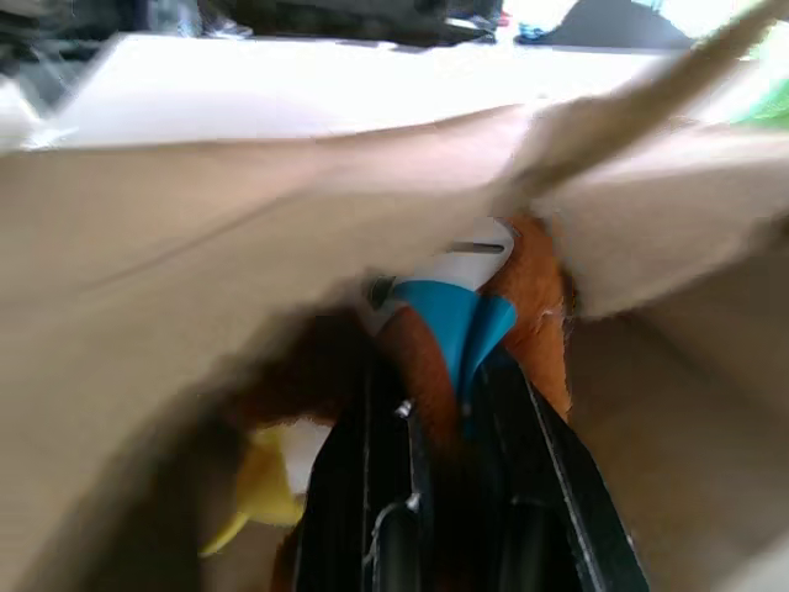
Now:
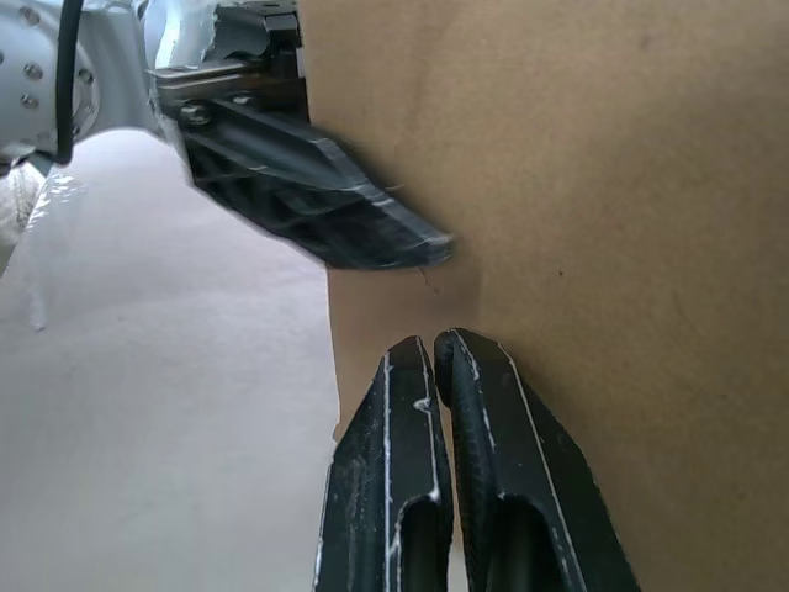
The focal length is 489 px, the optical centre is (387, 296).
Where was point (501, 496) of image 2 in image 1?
on the gripper
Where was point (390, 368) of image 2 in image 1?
on the gripper
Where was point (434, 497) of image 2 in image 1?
on the gripper
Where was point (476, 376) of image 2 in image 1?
on the gripper
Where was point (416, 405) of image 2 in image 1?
on the gripper
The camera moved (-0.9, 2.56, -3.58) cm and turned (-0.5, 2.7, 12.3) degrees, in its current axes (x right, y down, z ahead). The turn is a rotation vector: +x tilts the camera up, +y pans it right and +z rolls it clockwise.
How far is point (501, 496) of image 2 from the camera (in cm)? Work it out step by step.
Match in image 1: it moves with the camera, so can't triangulate
Depth ≈ 5.9 cm
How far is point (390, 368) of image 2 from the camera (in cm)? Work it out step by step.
Match in image 1: it moves with the camera, so can't triangulate
Depth ≈ 7.9 cm
